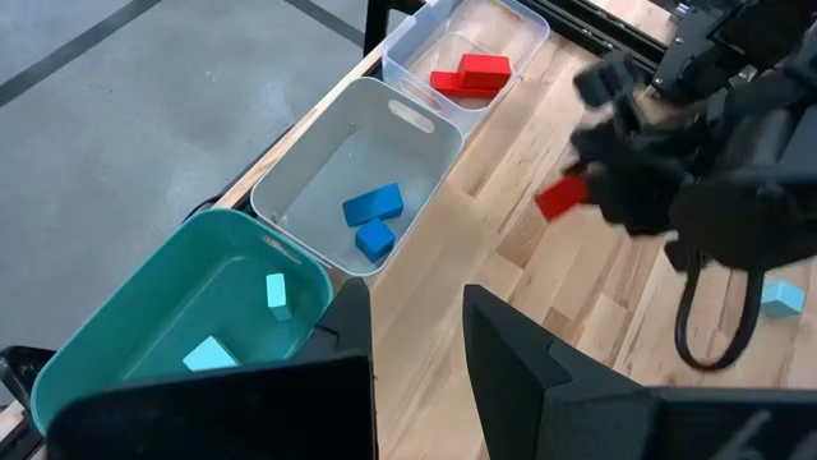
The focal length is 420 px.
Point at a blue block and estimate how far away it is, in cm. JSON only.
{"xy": [378, 203], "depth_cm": 45.7}
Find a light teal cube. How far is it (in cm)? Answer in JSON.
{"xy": [784, 295], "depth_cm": 47.5}
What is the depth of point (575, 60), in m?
0.62
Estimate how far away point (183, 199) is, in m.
1.34
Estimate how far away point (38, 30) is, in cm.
150.4
